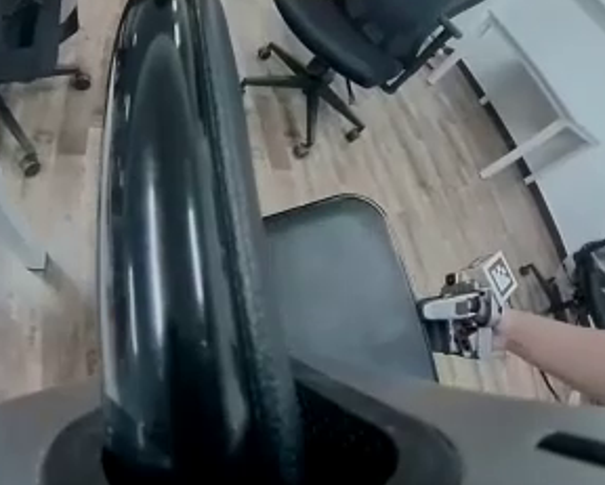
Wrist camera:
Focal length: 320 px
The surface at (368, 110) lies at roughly 1.76 m from the camera.
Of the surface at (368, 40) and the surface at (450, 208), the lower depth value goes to the surface at (368, 40).
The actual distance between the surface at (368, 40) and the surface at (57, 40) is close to 1.16 m.
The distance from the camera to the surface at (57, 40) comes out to 0.51 m.
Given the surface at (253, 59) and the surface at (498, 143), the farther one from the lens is the surface at (498, 143).
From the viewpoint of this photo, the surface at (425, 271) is 1.49 m away.
